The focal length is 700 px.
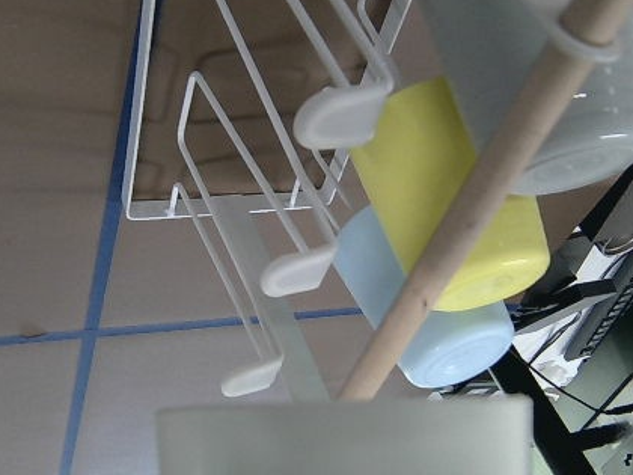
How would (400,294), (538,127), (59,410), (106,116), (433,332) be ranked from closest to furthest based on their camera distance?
(538,127) → (400,294) → (433,332) → (106,116) → (59,410)

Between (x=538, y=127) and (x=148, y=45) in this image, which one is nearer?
(x=538, y=127)

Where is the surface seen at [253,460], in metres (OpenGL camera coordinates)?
(-0.009, -0.033, -0.101)

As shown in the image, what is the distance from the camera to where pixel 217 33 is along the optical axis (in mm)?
341

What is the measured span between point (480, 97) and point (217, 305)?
1.037 feet

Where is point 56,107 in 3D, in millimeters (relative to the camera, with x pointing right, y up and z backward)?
(-128, 64, -341)

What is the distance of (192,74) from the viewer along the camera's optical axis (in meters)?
0.340

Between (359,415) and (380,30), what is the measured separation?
301 mm

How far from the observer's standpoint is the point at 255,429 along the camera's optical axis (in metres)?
0.101

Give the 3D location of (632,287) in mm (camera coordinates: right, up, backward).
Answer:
(424, -68, -957)

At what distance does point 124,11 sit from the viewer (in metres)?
0.318

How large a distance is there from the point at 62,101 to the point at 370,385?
0.662 feet

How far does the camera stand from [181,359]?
0.557 meters

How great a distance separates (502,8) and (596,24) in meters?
0.064

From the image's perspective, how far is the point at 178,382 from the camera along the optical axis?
58.2 cm

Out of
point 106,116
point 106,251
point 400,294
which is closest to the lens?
point 400,294

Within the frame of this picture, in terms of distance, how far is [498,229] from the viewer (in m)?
0.277

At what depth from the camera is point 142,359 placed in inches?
21.12

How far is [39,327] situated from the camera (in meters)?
0.463

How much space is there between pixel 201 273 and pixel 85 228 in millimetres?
96

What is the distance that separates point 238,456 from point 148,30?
0.863 feet

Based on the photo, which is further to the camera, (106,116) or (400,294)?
(106,116)

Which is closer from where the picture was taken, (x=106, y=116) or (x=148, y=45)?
(x=148, y=45)
